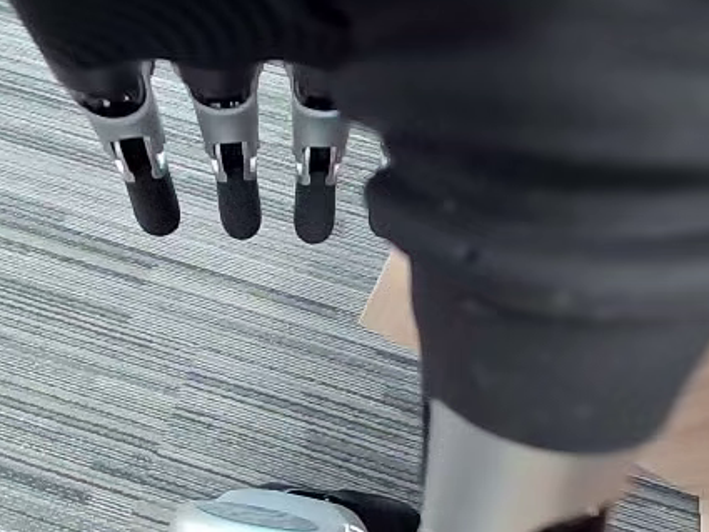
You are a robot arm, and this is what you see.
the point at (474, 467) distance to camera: 7 centimetres
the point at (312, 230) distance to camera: 21 centimetres
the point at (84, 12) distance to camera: 7 centimetres
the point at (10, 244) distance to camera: 61 centimetres
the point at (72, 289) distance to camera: 59 centimetres
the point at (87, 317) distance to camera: 58 centimetres
